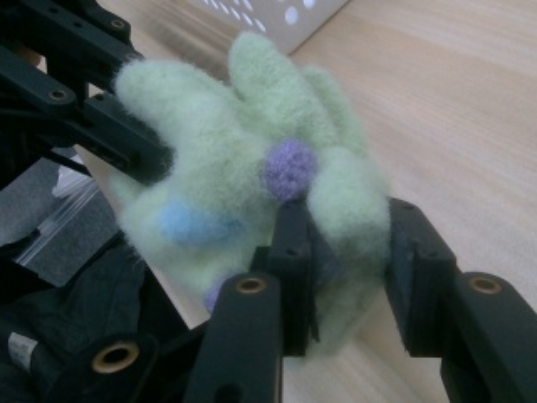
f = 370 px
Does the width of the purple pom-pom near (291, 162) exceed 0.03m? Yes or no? No.
